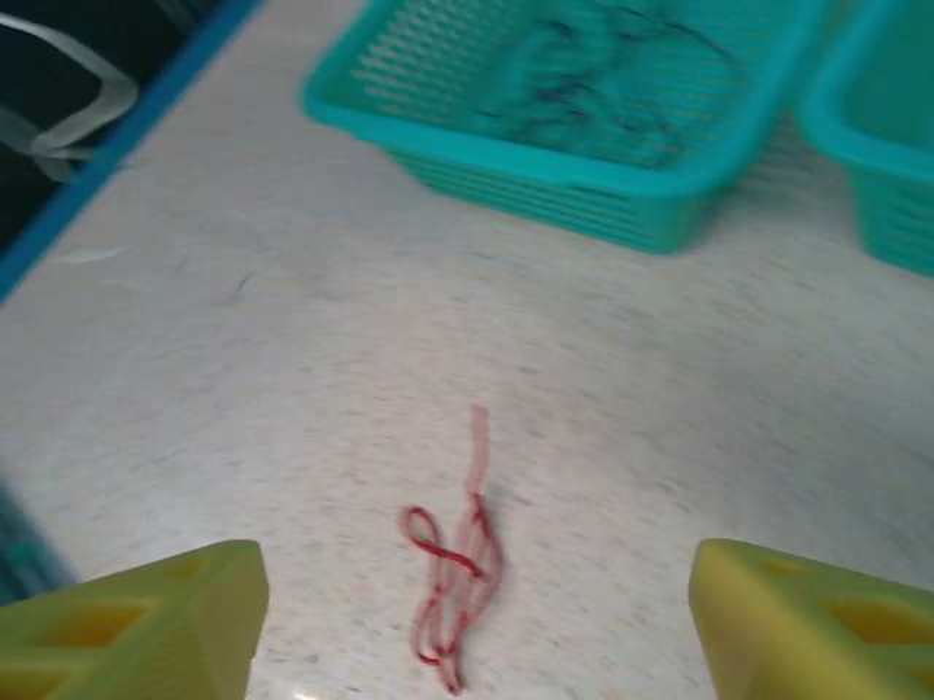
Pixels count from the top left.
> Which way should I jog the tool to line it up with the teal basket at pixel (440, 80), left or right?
left
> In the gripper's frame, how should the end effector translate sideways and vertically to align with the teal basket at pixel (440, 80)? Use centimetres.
2.4 centimetres left; 6.9 centimetres up
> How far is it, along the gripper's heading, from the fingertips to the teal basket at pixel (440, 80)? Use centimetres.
38.0 centimetres
